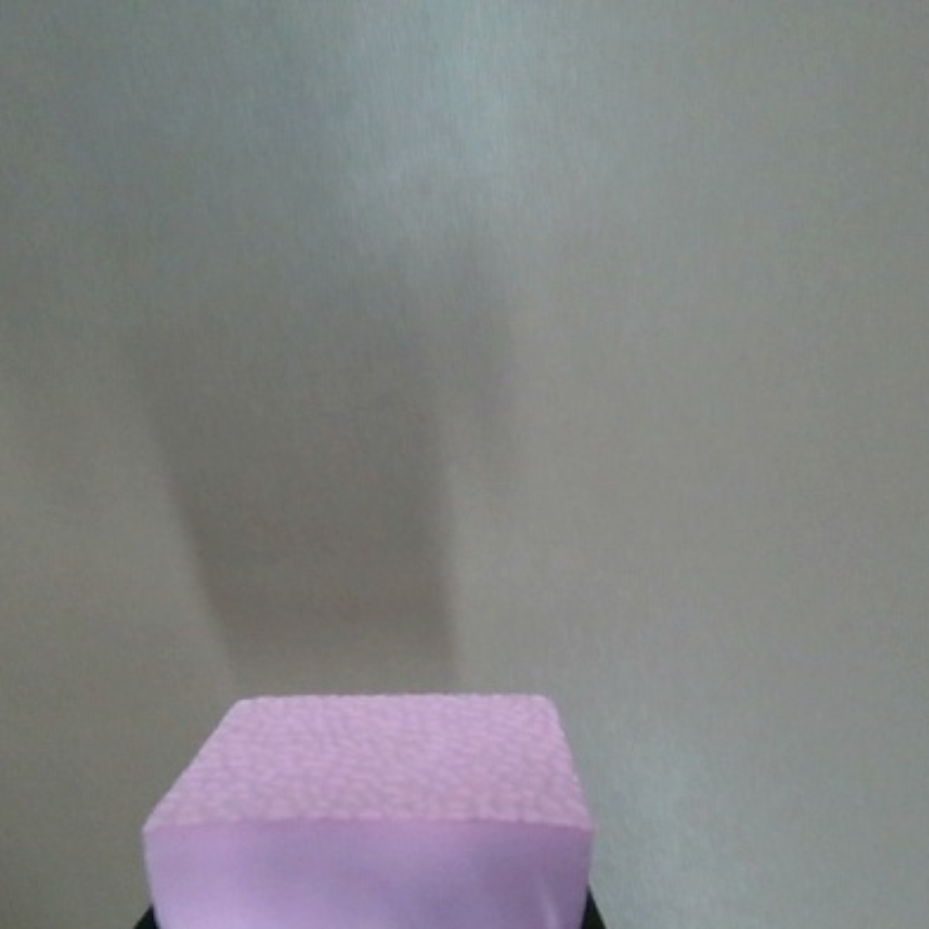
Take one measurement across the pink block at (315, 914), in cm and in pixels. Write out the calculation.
Actual size ≈ 5.8 cm
Edge pixels: (157, 914), (580, 914)
Size in the image = 580 − 157 = 423 px
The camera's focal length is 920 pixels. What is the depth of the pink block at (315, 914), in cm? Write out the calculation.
Distance = focal length × actual size ÷ size in the image = 920 × 5.8 ÷ 423 = 12.6 cm
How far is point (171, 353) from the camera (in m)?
0.25
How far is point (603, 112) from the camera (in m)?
0.24
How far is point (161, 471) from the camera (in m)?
0.26
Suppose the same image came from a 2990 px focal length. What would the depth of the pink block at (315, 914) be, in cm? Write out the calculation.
Distance = focal length × actual size ÷ size in the image = 2990 × 5.8 ÷ 423 = 41.0 cm
